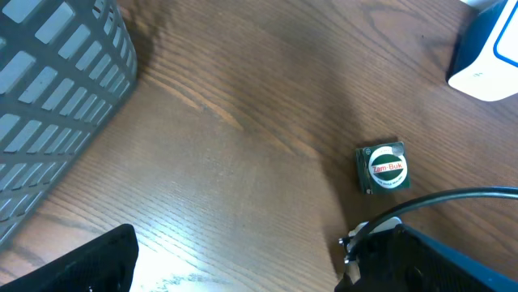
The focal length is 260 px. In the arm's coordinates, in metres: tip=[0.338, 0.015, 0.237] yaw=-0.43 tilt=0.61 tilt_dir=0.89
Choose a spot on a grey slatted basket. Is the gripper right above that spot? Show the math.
Grey slatted basket: pixel (69, 55)
Where the gripper would land: (225, 198)
Offset right in the image ≈ -0.114 m
Offset up in the image ≈ 0.103 m
Image right, in the arm's axes = (cos(yaw), sin(yaw)) = (cos(-0.43), sin(-0.43)) = (0.909, -0.417)
Image up, in the arm's axes = (-sin(yaw), cos(yaw)) = (0.417, 0.909)
Move = offset right × image right + offset up × image up = -0.114 × (0.909, -0.417) + 0.103 × (0.417, 0.909) = (-0.061, 0.141) m
Target = tip + move = (0.338, 0.015) + (-0.061, 0.141) = (0.277, 0.156) m
Length of the move = √((-0.061)² + 0.141²) = 0.154 m
Lined up (within 0.02 m)? 0.154 ≥ 0.02, so no
